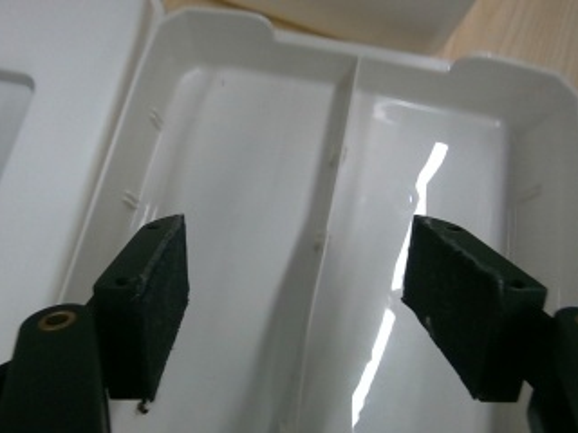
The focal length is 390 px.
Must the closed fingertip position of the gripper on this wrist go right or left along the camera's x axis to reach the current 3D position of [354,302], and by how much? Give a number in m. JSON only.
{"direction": "right", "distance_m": 0.025}

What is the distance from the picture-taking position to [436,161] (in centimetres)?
18.4

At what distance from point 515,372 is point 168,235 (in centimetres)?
7.4

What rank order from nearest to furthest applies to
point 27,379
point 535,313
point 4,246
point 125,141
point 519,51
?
point 27,379 < point 535,313 < point 4,246 < point 125,141 < point 519,51

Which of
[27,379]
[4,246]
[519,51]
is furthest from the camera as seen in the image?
[519,51]

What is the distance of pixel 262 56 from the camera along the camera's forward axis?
0.179 meters

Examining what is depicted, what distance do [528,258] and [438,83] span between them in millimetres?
84

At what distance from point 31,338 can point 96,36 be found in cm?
14.3

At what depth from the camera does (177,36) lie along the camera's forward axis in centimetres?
16.7

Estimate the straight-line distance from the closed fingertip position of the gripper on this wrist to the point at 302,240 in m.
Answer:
0.057

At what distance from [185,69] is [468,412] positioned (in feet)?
0.627

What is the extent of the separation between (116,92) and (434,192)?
142mm

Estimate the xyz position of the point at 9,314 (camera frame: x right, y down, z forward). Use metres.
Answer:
(-0.097, 0.034, 0.129)

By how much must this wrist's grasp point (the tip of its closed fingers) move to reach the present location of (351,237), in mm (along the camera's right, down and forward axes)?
(25, 1, 58)

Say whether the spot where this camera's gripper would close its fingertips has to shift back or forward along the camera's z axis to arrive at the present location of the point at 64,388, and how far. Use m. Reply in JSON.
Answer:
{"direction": "back", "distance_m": 0.063}

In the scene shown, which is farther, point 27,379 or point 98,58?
point 98,58

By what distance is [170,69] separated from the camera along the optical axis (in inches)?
6.87

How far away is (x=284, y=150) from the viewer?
18.0 cm

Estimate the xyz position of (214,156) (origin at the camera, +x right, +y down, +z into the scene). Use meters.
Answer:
(-0.034, -0.028, 0.177)

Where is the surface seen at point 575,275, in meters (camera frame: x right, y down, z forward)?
(0.101, 0.021, 0.145)

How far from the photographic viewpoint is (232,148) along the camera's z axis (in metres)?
0.178

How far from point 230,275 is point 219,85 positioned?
0.296 feet

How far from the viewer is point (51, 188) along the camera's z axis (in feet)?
0.462

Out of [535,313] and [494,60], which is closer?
[535,313]

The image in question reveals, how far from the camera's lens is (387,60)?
17.2cm

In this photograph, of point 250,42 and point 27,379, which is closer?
point 27,379

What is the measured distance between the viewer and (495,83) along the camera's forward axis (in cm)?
17.3
